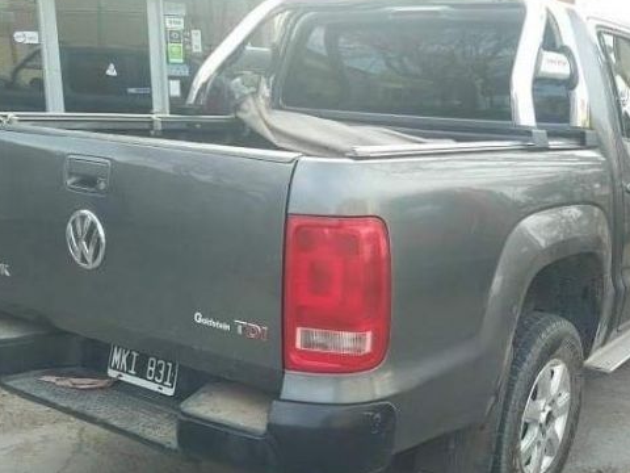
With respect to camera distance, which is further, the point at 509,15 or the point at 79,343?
the point at 509,15

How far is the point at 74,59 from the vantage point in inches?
290

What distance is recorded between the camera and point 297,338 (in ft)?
7.30

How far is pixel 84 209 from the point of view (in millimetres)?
2613

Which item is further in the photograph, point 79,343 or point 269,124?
point 269,124

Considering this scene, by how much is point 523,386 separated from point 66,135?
1746 millimetres

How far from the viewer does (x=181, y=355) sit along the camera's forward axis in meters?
2.49

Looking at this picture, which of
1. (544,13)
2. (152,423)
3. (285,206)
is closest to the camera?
(285,206)

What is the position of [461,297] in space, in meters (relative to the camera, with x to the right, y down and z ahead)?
(0.44, 0.18, 2.45)

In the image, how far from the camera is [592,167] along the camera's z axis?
10.5 ft

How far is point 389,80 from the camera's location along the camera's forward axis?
13.0ft

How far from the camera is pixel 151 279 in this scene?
250cm

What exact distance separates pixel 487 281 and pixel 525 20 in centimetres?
134

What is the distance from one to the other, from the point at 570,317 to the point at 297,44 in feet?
6.31

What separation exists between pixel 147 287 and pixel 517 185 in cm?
123

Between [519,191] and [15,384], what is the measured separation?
6.10ft

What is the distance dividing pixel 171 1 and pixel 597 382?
5180mm

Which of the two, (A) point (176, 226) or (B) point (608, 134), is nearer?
(A) point (176, 226)

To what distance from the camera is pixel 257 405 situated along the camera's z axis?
93.4 inches

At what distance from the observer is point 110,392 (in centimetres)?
280

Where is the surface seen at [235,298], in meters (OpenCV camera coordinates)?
(-0.22, 0.17, 2.31)

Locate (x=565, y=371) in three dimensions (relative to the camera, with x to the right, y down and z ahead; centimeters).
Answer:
(96, 52, 313)

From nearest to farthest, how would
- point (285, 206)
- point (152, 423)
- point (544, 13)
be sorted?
1. point (285, 206)
2. point (152, 423)
3. point (544, 13)
